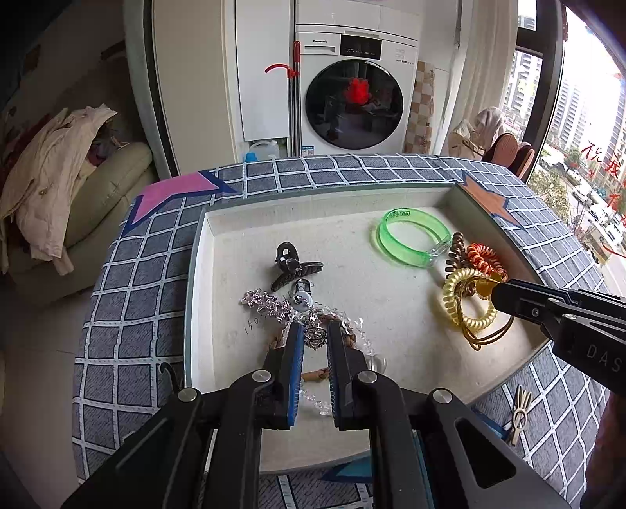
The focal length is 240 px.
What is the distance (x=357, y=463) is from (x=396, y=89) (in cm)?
135.1

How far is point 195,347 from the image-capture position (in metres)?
0.131

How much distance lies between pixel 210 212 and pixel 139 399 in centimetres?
17.7

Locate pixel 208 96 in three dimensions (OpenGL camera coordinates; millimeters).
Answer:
(-380, 609, -638)

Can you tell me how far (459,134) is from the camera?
78.8 cm

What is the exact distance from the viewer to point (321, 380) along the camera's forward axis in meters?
0.142

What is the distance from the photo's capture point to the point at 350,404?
0.066 m

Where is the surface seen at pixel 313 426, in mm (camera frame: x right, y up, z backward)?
(-1, -95, -123)

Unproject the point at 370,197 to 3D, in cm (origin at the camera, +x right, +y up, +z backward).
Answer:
(5.8, 7.5, -24.3)

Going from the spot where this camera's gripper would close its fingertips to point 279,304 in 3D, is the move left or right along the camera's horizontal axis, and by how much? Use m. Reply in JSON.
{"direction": "left", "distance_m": 0.025}

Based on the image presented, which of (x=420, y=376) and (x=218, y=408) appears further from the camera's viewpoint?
(x=420, y=376)

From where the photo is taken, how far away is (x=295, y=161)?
334 mm

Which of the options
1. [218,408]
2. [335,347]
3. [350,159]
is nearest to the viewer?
[218,408]

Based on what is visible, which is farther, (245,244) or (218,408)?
(245,244)

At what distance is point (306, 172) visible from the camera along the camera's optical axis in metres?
0.319

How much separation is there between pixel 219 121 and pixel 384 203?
793 millimetres

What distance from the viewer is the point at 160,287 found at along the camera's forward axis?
0.191 metres

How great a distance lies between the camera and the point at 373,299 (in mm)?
183

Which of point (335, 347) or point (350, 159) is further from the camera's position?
point (350, 159)

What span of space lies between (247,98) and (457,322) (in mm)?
1221

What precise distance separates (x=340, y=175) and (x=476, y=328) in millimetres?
256

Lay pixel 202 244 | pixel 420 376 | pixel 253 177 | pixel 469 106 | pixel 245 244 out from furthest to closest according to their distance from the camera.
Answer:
pixel 469 106
pixel 253 177
pixel 245 244
pixel 202 244
pixel 420 376

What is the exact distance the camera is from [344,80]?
87.5 centimetres

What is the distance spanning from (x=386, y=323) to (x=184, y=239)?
215 millimetres

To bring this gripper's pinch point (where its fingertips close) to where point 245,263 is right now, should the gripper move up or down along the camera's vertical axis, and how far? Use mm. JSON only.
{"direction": "up", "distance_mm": 39}

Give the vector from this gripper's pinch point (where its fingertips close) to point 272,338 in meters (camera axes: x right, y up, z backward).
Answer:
(-0.030, -0.014, -0.031)

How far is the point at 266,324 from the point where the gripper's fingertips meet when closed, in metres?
0.052
